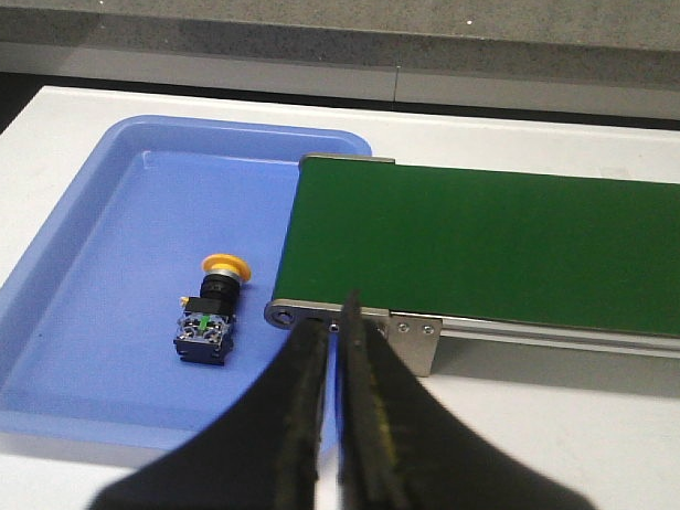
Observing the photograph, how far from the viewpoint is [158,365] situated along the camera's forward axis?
1.279 ft

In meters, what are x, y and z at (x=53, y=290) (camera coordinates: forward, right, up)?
(0.425, -0.223, -0.028)

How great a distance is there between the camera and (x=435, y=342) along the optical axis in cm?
36.3

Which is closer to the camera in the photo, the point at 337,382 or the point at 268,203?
the point at 337,382

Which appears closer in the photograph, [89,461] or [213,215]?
[89,461]

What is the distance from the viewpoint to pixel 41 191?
1.678ft

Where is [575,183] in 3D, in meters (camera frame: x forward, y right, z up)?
(0.433, 0.188, 0.057)

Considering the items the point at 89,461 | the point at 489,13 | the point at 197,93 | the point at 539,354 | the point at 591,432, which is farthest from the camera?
the point at 197,93

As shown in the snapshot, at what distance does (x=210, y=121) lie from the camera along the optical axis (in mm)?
538

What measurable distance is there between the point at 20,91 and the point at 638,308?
2.292 ft

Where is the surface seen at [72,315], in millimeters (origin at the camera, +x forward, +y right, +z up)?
(417, -204, -46)

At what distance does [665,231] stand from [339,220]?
0.237 m

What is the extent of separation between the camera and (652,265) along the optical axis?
0.376 metres

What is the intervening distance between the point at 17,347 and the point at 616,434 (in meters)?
0.417

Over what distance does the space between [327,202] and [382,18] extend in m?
0.264

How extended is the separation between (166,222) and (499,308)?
29.8 cm

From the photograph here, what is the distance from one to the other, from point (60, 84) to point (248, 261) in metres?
0.382

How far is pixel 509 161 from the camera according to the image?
0.559 metres

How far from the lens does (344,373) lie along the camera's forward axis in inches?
3.85

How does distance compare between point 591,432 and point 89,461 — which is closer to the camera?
point 89,461

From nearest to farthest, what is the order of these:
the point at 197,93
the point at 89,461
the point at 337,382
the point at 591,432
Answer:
the point at 337,382 → the point at 89,461 → the point at 591,432 → the point at 197,93

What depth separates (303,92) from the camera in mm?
616

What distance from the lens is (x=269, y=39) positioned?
22.22 inches
